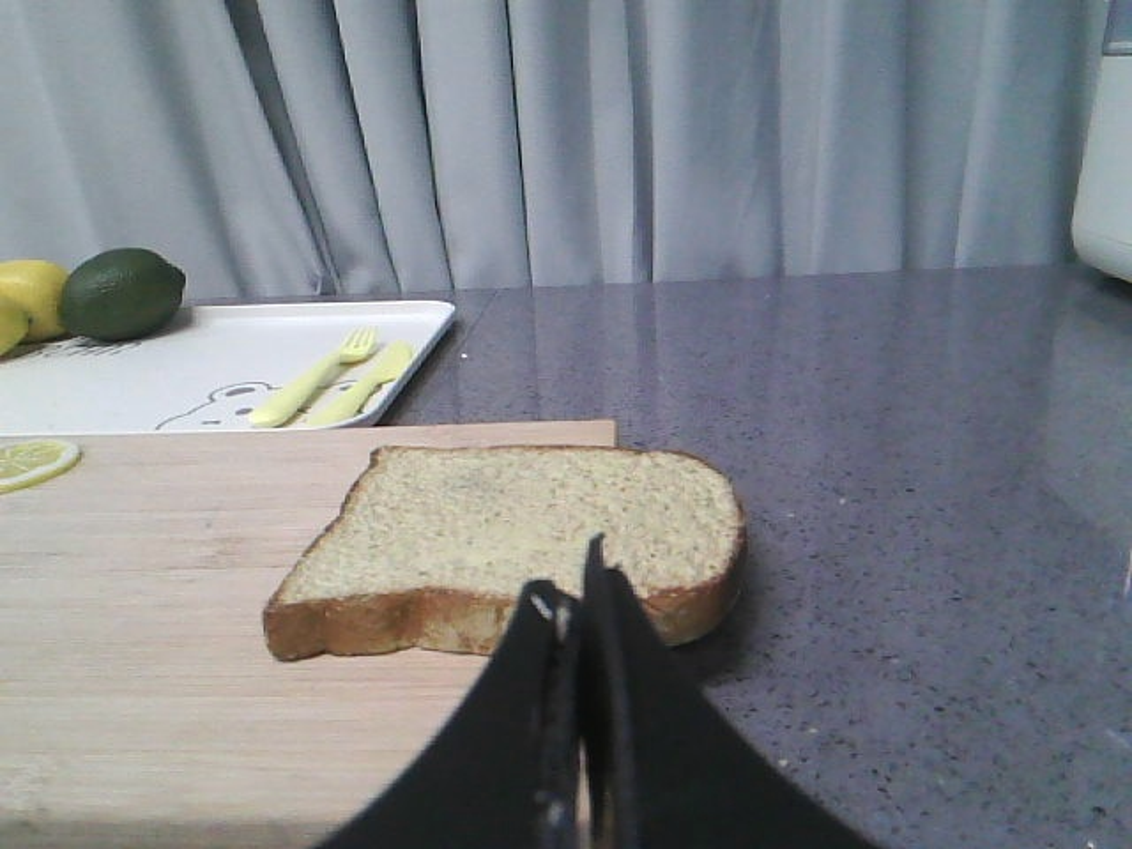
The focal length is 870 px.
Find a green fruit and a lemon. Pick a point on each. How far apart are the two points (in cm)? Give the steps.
Green fruit: at (124, 292), depth ≈ 63.0 cm
Lemon: at (29, 282), depth ≈ 64.1 cm
Gap across the image ≈ 7.6 cm
Depth gap = 64.1 - 63.0 = 1.1 cm
Total distance = √(gap across the image² + depth gap²) = √(7.6² + 1.1²) = 7.7 cm
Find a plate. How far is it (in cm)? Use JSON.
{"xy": [198, 375], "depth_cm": 56.6}
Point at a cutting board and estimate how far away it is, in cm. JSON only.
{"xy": [154, 729], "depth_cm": 23.3}
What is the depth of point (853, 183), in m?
0.709
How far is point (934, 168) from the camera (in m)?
0.707
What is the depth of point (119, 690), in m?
0.249
